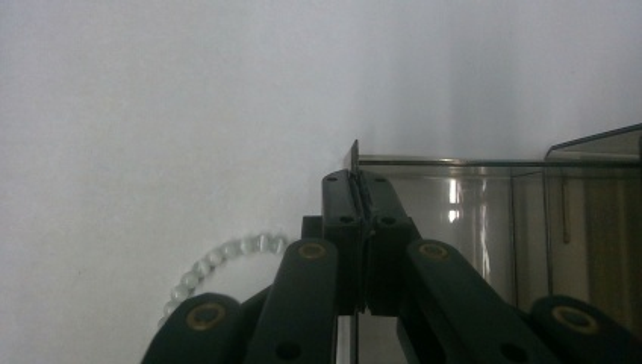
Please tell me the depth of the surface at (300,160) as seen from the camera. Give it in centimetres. 12.7
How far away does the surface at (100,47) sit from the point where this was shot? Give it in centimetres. 12.5
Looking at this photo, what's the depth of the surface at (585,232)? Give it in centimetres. 12.9
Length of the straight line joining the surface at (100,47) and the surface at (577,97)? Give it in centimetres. 19.3
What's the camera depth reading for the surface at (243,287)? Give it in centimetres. 12.1
